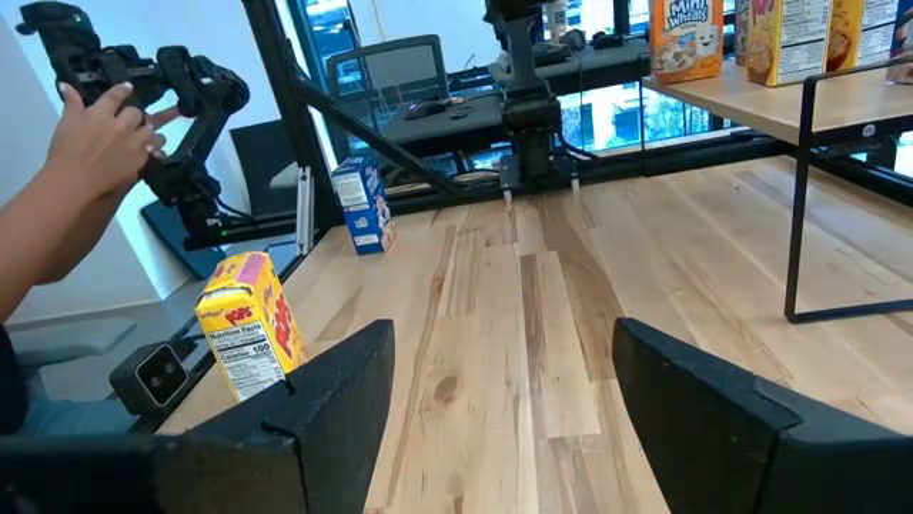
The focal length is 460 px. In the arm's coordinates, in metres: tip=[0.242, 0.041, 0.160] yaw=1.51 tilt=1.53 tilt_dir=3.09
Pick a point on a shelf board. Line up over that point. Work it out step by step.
Shelf board: pixel (858, 99)
Spot straight below the gripper: below the image
Offset right in the image ≈ 0.281 m
Offset up in the image ≈ 0.268 m
Image right, in the arm's axes = (cos(yaw), sin(yaw)) = (cos(1.51), sin(1.51)) = (0.061, 0.998)
Image up, in the arm's axes = (-sin(yaw), cos(yaw)) = (-0.998, 0.061)
Move = offset right × image right + offset up × image up = 0.281 × (0.061, 0.998) + 0.268 × (-0.998, 0.061) = (-0.250, 0.297) m
Target = tip + move = (0.242, 0.041) + (-0.250, 0.297) = (-0.008, 0.338) m
Length of the move = √((-0.250)² + 0.297²) = 0.388 m
Lined up to begin with (within 0.02 m)? 0.388 ≥ 0.02, so no
